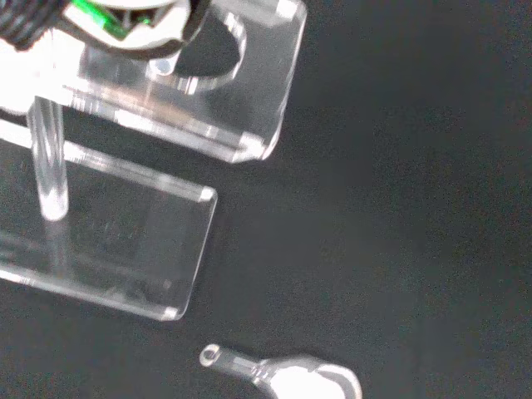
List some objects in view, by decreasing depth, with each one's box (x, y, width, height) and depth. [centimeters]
- clear acrylic stand: [0, 0, 306, 320], 33.8 cm
- clear glass flask: [200, 344, 162, 55], 33.2 cm

